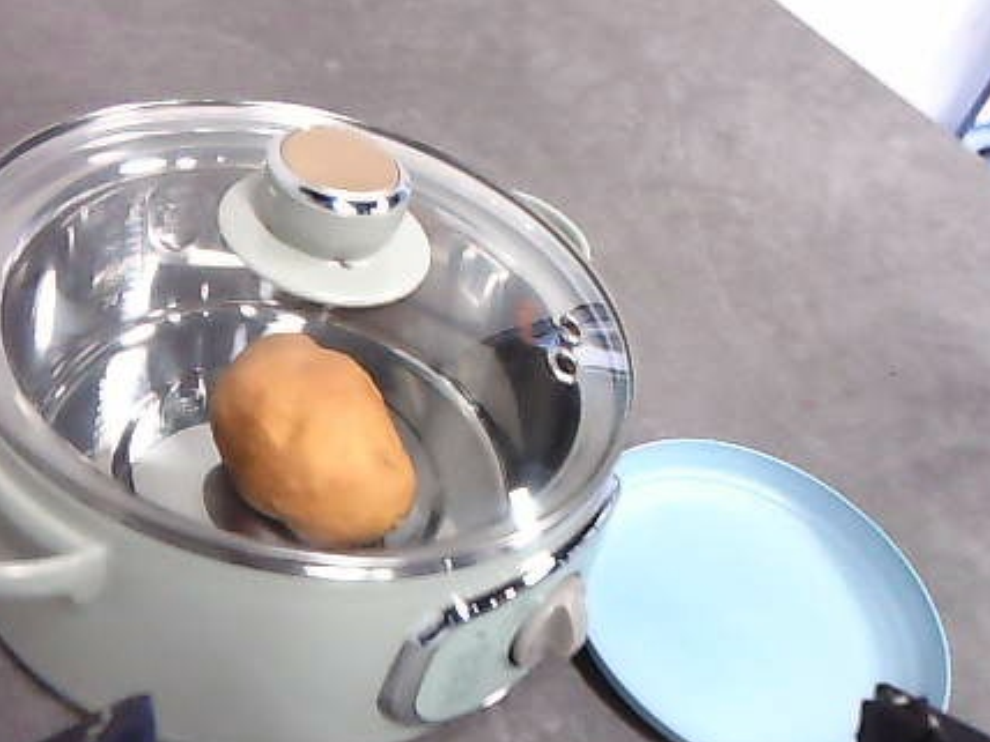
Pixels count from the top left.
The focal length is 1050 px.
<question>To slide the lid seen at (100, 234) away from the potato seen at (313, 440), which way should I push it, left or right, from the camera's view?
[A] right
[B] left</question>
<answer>[B]</answer>
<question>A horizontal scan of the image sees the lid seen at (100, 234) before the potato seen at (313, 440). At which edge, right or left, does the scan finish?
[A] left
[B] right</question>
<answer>[B]</answer>
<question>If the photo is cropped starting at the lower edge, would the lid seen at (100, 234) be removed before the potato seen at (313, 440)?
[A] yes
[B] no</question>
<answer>[B]</answer>
